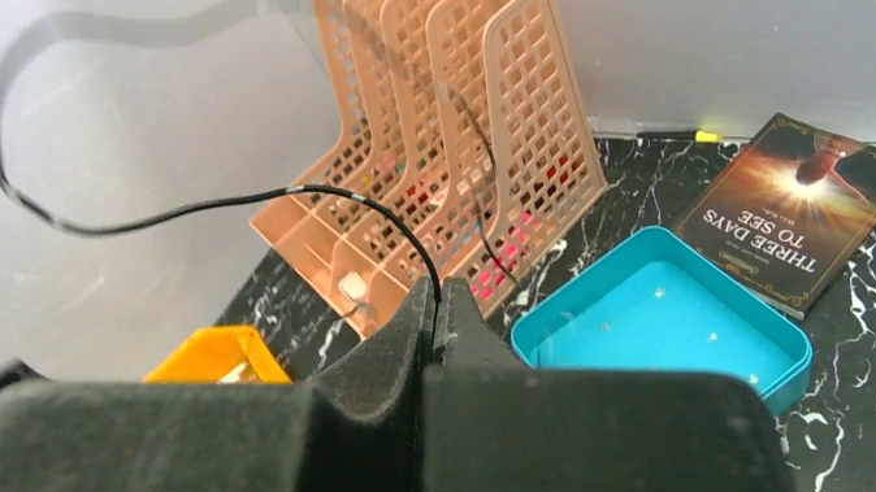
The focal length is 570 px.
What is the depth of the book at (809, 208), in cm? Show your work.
Real size ≈ 14.8 cm
Edges: (739, 152), (857, 246)
Size in pixels = √((857 - 739)² + (246 - 152)²) = 151 px
Depth = focal length × real size / size in pixels = 570 × 14.8 / 151 = 55.9 cm
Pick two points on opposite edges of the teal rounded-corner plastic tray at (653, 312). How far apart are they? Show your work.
Real size ≈ 20.5 cm
Edges: (559, 289), (807, 338)
Size in pixels = √((807 - 559)² + (338 - 289)²) = 253 px
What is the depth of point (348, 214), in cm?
74.2
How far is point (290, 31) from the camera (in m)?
0.86
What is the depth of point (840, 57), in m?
0.55
